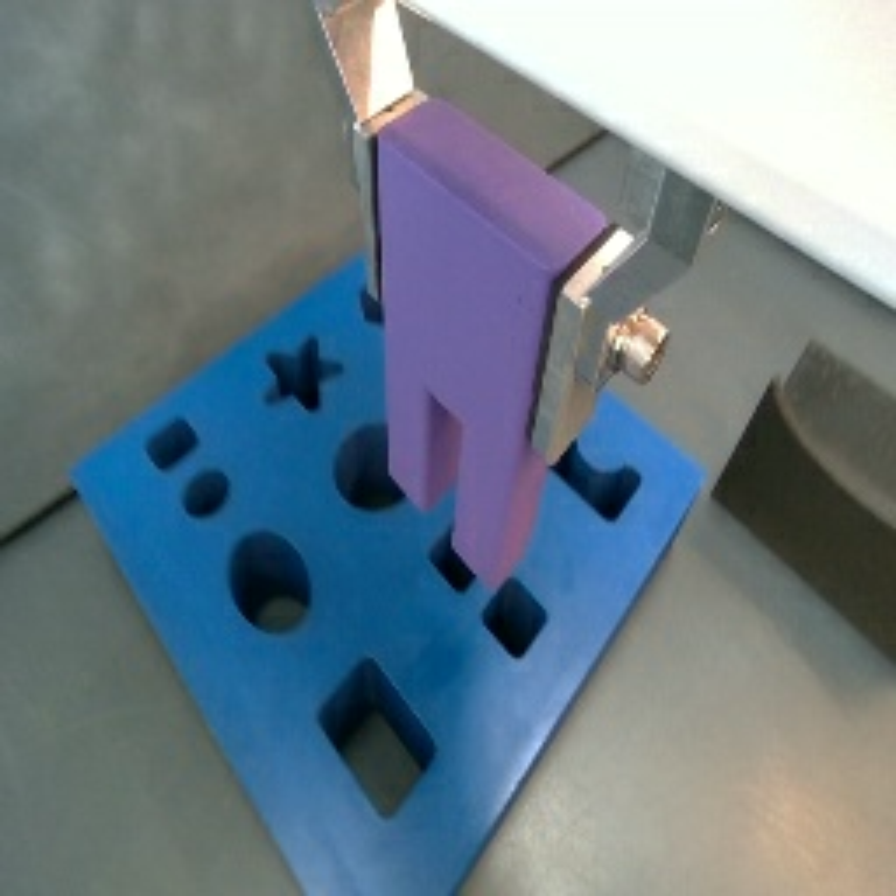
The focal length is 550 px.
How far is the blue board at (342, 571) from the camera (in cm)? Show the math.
Actual size ≈ 23.6 cm
Edge pixels: (119, 434), (566, 709)
Size in the image = √((566 − 119)² + (709 − 434)²) = 525 px
Depth = focal length × actual size / size in the image = 550 × 23.6 / 525 = 24.7 cm
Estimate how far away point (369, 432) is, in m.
0.289
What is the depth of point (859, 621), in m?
0.288
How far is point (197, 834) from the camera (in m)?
0.237
